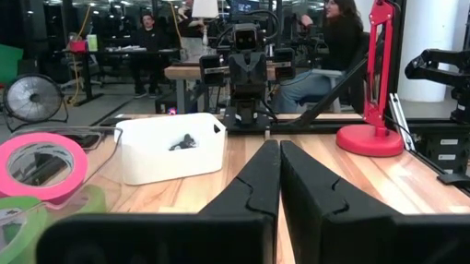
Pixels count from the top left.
Query: How broad is the white bin? Answer in inches. Leave out the unit.
Result: 7.0
Query: Which one is deeper in the image, the white bin or the green roll at x=20, y=233?
Result: white bin
Query: how far between the green roll at x=20, y=233 and the white bin at x=153, y=163
Answer in inches. Leave out the unit.
Result: 8.2
